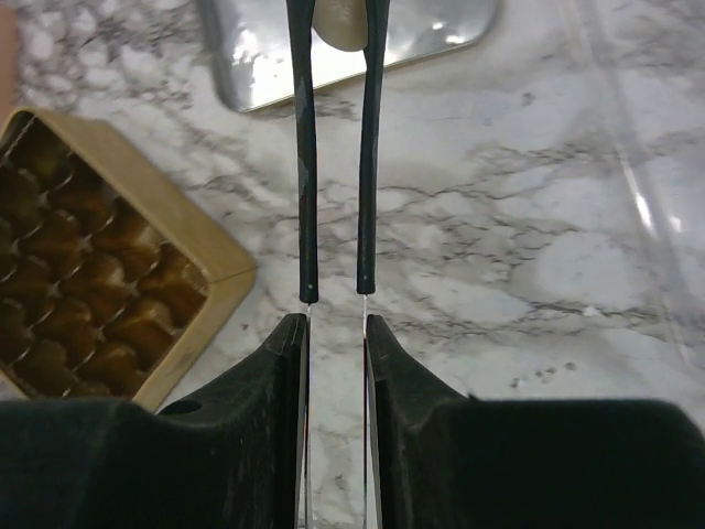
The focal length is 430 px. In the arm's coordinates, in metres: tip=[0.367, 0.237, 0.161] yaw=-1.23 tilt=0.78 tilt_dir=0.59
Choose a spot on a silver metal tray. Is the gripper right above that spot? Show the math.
Silver metal tray: pixel (246, 32)
Spot straight below the gripper: (400, 271)
Gap right in the image ~ -0.100 m
Gap up in the image ~ 0.160 m
Image right, in the arm's axes = (cos(yaw), sin(yaw)) = (cos(-1.23), sin(-1.23)) = (0.334, -0.942)
Image up, in the arm's axes = (-sin(yaw), cos(yaw)) = (0.942, 0.334)
Move = gap right * image right + gap up * image up = -0.100 * (0.334, -0.942) + 0.160 * (0.942, 0.334) = (0.117, 0.148) m
Target = tip + move = (0.367, 0.237) + (0.117, 0.148) = (0.484, 0.385) m
Length of the move = sqrt(0.117**2 + 0.148**2) = 0.189 m
Lined up (within 0.02 m)? 0.189 >= 0.02, so no
